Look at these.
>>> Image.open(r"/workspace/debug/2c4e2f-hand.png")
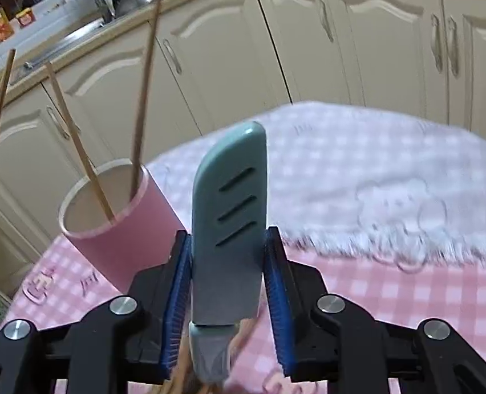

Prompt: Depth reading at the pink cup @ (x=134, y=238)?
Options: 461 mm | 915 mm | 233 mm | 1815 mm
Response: 233 mm

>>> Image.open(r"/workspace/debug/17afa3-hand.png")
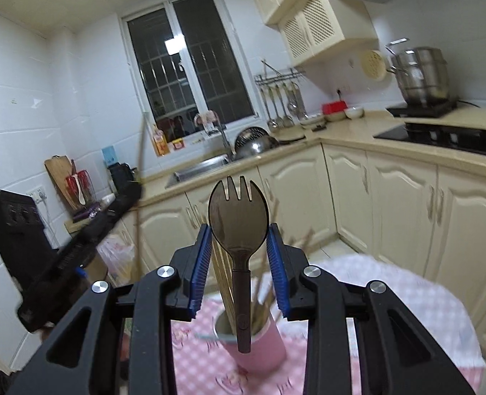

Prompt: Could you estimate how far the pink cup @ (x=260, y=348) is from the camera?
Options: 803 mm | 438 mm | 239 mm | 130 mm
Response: 239 mm

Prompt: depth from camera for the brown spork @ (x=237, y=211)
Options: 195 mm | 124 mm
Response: 124 mm

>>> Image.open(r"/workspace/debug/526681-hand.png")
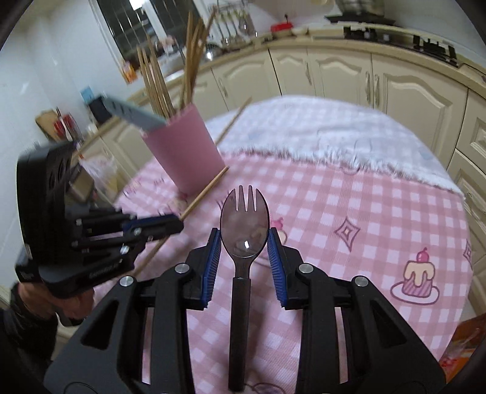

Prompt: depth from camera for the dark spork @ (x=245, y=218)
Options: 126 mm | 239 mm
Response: 126 mm

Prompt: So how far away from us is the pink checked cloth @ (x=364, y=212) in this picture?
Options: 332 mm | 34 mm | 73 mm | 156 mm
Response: 156 mm

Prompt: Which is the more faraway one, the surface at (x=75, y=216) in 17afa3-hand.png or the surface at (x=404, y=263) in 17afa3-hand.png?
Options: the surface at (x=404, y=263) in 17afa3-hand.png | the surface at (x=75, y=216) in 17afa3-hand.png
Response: the surface at (x=75, y=216) in 17afa3-hand.png

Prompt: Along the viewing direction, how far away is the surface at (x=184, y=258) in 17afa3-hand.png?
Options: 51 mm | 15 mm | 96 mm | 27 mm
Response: 96 mm

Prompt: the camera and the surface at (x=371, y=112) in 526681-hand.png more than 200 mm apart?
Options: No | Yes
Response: Yes

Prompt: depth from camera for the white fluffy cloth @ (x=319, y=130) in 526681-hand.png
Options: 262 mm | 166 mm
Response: 262 mm

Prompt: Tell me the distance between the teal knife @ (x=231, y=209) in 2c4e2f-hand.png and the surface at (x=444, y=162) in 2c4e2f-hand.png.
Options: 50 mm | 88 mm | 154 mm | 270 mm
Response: 270 mm

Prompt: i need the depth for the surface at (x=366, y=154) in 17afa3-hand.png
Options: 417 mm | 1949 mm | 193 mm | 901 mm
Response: 901 mm

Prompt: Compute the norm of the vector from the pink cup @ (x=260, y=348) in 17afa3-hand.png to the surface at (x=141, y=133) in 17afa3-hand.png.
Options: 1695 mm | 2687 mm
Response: 1695 mm

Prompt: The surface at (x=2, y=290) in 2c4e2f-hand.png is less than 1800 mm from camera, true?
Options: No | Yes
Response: Yes

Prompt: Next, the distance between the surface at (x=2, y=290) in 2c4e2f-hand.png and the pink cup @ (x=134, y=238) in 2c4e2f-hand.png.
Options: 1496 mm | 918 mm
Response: 1496 mm

